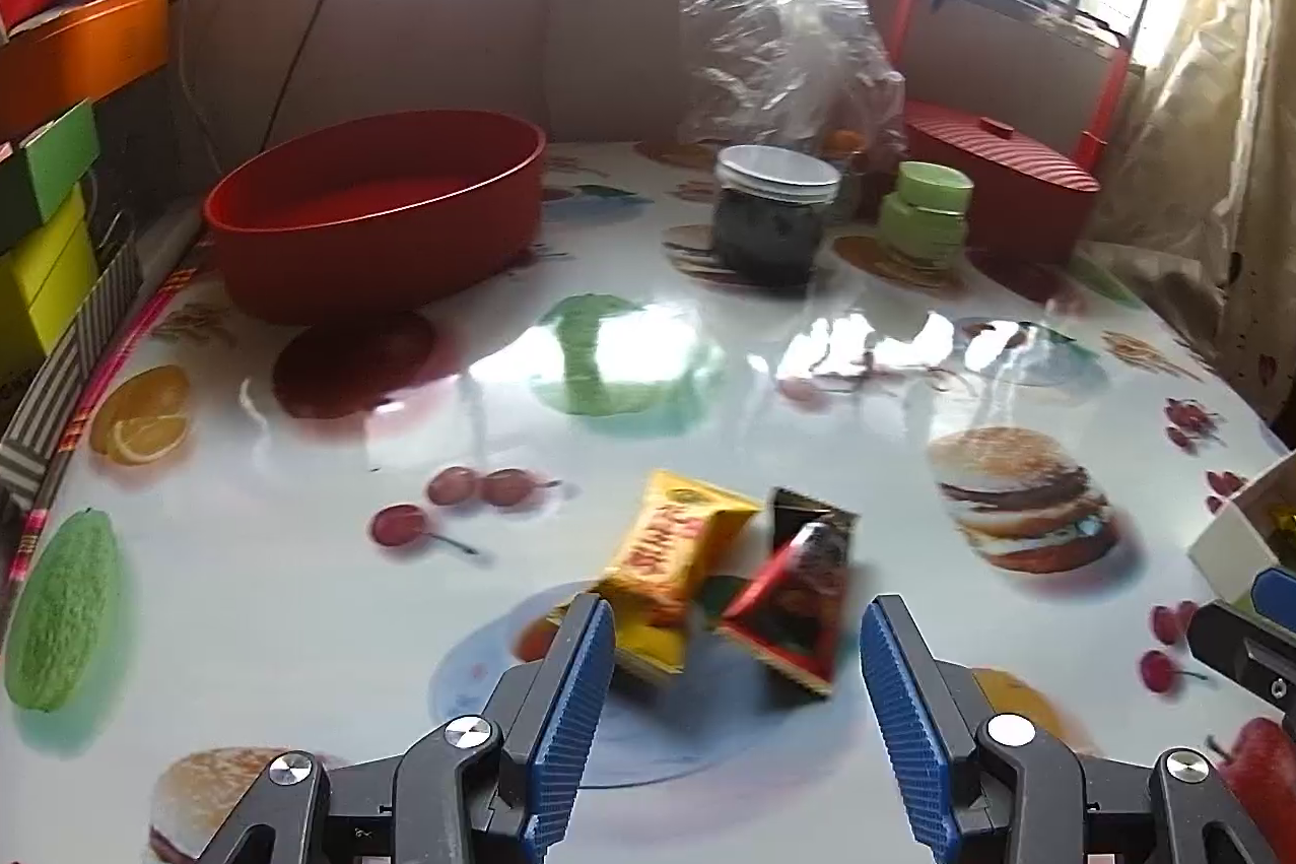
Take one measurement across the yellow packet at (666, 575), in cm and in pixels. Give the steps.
Physical size ≈ 2.7 cm
Endpoints: (615, 550), (699, 591)
Size in pixels = sqrt((699 - 615)^2 + (591 - 550)^2) = 93 px
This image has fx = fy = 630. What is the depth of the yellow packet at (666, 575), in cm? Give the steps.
Depth = focal length * physical size / size in pixels = 630 * 2.7 / 93 = 18.3 cm
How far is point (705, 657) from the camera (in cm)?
17.9
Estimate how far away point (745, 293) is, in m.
0.331
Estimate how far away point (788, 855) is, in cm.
13.9
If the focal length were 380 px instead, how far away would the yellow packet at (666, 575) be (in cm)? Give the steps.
Depth = focal length * physical size / size in pixels = 380 * 2.7 / 93 = 11.0 cm
